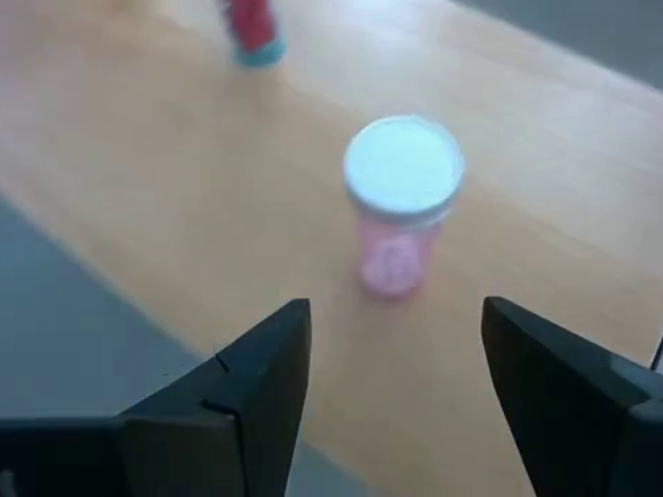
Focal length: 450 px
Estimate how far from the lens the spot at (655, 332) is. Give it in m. 0.139
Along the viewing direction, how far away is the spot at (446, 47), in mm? 202
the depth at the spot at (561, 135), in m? 0.176
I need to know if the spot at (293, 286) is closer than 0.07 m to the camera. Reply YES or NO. NO.
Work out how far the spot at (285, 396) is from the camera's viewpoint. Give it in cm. 7.9
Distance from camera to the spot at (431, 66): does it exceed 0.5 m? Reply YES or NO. NO.
